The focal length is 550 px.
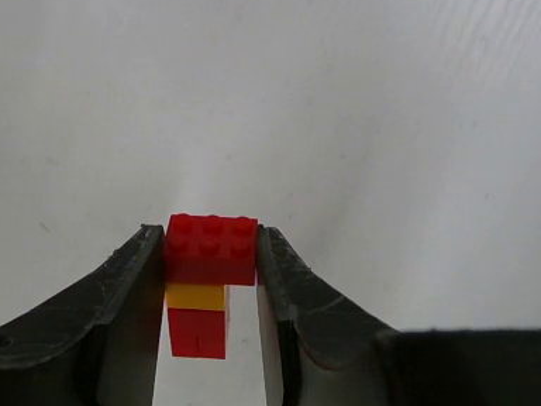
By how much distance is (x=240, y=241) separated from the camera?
0.450 feet

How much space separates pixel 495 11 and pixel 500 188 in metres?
0.067

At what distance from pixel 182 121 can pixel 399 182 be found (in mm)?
88

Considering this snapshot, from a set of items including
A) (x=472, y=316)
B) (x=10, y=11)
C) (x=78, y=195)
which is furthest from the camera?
(x=472, y=316)

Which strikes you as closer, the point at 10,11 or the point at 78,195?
the point at 10,11

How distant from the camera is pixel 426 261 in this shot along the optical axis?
0.233 metres

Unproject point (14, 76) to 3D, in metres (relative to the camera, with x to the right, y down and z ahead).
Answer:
(-0.096, -0.047, 0.199)

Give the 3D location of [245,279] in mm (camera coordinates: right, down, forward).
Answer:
(-6, 19, 141)

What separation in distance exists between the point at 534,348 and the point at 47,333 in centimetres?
6.4

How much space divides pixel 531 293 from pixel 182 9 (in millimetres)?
183

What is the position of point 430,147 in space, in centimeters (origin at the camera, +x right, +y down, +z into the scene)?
(6.1, -2.1, 21.4)

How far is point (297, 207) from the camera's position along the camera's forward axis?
0.222m

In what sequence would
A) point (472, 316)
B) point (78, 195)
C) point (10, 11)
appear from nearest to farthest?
point (10, 11)
point (78, 195)
point (472, 316)

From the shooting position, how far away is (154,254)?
122 mm

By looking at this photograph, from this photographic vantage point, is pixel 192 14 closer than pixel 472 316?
Yes

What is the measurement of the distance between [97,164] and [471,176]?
0.146 metres

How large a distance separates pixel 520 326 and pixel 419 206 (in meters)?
0.074

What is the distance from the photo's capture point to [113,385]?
8.0 cm

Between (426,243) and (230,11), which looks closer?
(230,11)

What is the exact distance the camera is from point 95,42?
0.195m

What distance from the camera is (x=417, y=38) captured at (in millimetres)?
199

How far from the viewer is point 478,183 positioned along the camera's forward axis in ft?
0.724

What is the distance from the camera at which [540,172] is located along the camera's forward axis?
8.65 inches
